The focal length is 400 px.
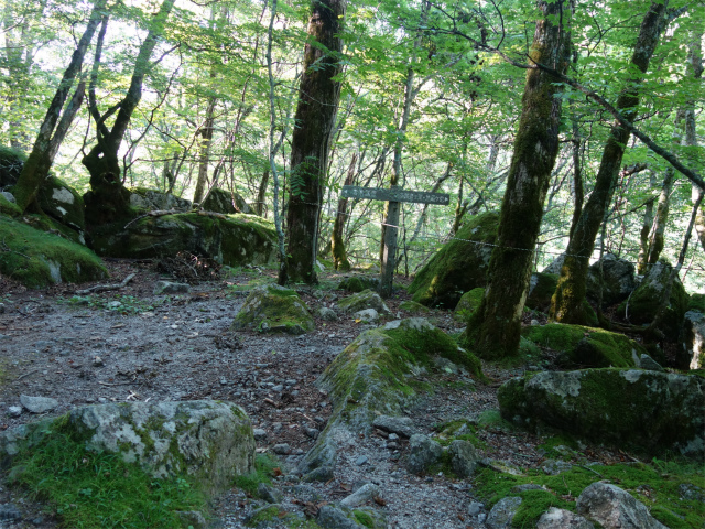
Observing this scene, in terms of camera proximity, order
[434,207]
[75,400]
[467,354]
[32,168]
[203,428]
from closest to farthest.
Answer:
1. [203,428]
2. [75,400]
3. [467,354]
4. [32,168]
5. [434,207]

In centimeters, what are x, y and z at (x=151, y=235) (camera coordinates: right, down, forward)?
(-507, -74, 1016)

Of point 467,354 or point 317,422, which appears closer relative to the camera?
point 317,422

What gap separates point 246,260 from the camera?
38.7 feet

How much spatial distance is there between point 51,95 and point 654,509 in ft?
52.6

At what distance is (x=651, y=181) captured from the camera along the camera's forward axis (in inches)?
514

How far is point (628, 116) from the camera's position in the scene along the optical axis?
20.2ft

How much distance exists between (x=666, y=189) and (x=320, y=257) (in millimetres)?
11607

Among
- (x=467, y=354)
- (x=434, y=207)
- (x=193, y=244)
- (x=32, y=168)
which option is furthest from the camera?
(x=434, y=207)

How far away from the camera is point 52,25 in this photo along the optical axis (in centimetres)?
1035

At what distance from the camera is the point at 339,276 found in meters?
11.8

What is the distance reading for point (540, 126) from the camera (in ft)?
16.8

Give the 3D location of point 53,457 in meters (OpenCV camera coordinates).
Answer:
(-1.37, 0.88, 1.84)

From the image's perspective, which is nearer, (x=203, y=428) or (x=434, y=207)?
(x=203, y=428)

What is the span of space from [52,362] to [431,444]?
13.4 ft

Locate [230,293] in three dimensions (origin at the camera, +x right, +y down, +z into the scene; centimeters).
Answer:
(-248, 59, 819)

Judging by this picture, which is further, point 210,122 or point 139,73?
point 210,122

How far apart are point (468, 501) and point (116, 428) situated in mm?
2022

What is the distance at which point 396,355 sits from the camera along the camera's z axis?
4.37 meters

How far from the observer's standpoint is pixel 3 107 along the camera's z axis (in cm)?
1354

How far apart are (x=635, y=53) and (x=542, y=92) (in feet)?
9.47

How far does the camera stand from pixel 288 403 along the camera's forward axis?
3975mm

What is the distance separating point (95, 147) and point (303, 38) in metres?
6.11
